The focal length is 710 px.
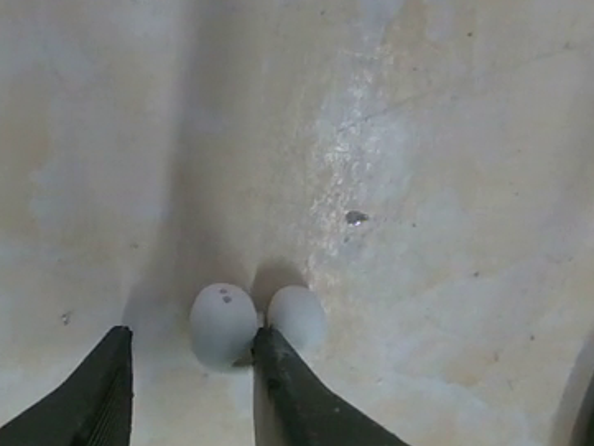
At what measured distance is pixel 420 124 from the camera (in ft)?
0.483

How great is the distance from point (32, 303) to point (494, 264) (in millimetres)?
101

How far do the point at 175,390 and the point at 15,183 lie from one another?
0.059m

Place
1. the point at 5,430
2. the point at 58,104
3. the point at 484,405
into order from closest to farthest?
the point at 5,430, the point at 58,104, the point at 484,405

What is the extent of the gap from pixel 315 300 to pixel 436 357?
0.120 ft

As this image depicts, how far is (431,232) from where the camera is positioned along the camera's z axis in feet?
0.517

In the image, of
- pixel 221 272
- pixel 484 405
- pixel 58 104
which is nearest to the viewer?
pixel 58 104

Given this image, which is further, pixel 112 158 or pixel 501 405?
pixel 501 405

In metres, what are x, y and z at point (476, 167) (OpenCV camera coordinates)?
(0.036, -0.011, 0.154)

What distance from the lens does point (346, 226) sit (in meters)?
0.152

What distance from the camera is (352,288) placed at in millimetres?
158

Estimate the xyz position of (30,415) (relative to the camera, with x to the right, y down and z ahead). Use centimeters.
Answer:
(-3.7, 2.7, 9.3)

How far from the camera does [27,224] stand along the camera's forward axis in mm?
134

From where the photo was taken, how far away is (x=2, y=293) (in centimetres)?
13.8

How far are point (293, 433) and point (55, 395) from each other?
0.037 metres

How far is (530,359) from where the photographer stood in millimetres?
178

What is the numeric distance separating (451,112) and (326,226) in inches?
1.31

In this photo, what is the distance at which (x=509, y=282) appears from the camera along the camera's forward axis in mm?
167

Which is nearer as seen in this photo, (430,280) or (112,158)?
(112,158)

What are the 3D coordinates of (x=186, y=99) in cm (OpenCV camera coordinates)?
(-2.1, -2.3, 13.3)

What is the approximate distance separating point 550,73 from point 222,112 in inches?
2.60

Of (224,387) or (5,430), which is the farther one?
(224,387)

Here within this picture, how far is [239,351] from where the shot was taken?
0.147 meters
